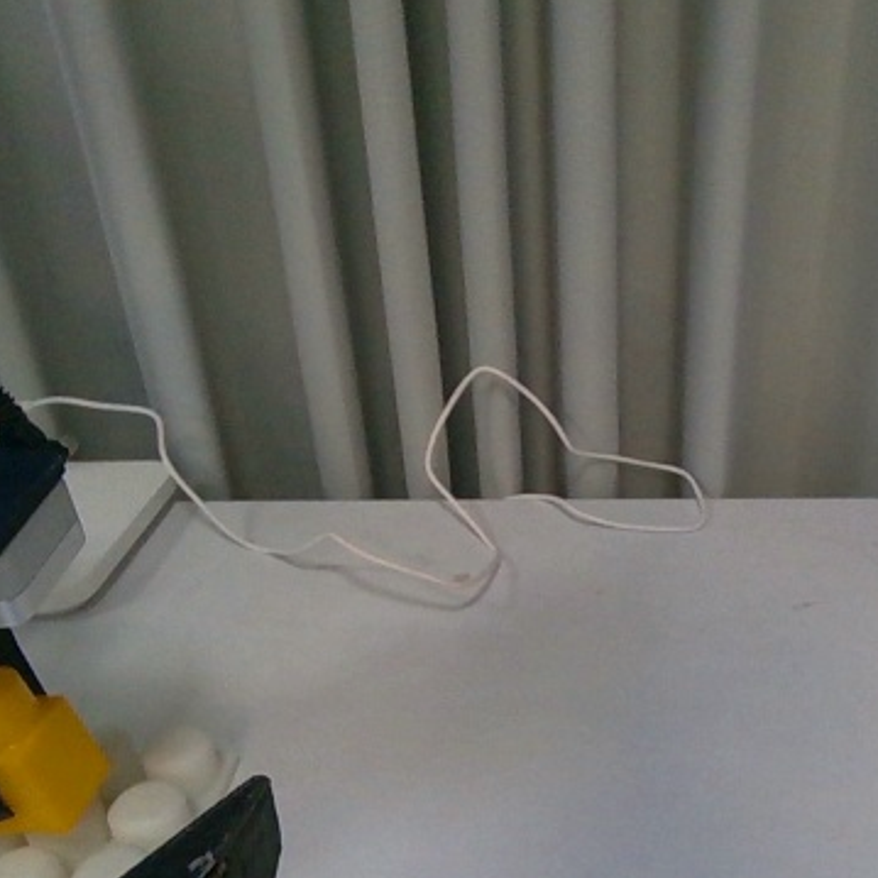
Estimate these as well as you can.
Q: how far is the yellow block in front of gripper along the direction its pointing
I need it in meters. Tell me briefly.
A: Approximately 0.153m.
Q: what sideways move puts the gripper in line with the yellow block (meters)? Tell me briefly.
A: About 0.176m left, I think.
